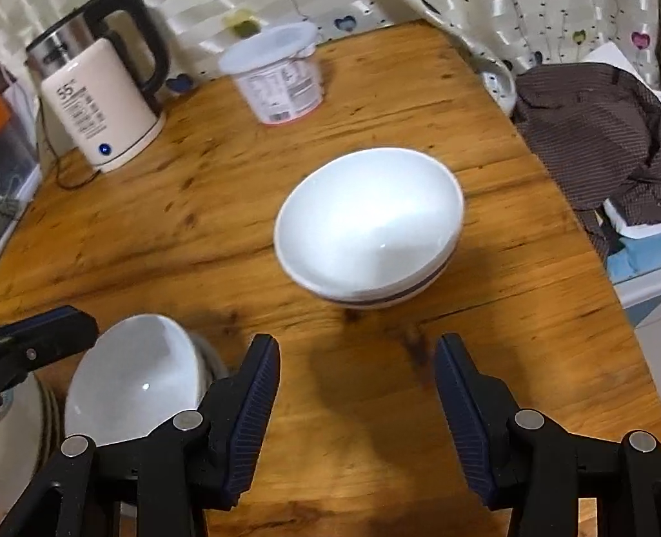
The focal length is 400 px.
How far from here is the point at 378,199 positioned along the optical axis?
257 mm

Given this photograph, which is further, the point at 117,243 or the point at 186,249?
the point at 117,243

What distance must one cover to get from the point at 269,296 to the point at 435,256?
0.463ft

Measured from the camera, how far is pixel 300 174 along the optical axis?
1.196 ft

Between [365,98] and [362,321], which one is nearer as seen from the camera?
[362,321]

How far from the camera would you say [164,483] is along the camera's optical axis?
0.201 feet

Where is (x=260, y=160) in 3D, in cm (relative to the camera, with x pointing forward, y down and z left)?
(39.9, -11.2, 7.4)

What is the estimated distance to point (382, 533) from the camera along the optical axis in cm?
17.4

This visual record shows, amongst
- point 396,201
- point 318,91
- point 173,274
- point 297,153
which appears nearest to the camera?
point 396,201

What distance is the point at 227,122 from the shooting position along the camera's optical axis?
18.96 inches

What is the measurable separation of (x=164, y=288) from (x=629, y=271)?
65.1 centimetres

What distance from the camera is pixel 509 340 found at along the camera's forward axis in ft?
0.703

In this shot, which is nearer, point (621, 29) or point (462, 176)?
point (462, 176)

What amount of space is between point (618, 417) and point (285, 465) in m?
0.191

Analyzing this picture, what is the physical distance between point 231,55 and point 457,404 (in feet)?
1.426

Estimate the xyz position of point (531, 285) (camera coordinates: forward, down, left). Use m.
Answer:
(0.229, 0.013, -0.126)

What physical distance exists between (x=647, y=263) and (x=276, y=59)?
0.627 metres

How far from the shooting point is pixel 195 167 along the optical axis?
435 mm

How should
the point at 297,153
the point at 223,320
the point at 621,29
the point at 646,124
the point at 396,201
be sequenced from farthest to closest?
1. the point at 621,29
2. the point at 646,124
3. the point at 297,153
4. the point at 223,320
5. the point at 396,201

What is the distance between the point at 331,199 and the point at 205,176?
0.218 metres

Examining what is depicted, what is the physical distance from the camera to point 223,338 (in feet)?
0.919

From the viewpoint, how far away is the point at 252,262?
31.5 cm

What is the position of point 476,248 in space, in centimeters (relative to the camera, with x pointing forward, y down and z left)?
(25.8, -1.3, -10.0)
